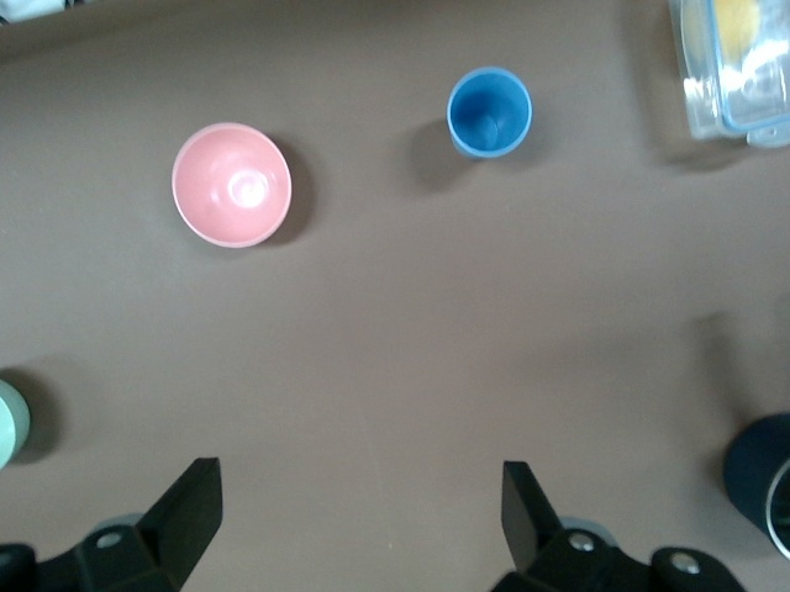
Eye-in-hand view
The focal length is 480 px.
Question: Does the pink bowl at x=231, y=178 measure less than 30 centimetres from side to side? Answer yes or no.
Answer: yes

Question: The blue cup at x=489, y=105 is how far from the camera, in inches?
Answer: Approximately 21.5 inches.

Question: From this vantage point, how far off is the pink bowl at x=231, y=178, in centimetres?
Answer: 57.3 centimetres.

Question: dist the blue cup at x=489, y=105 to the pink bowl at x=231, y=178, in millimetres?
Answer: Roughly 316 millimetres in a straight line.

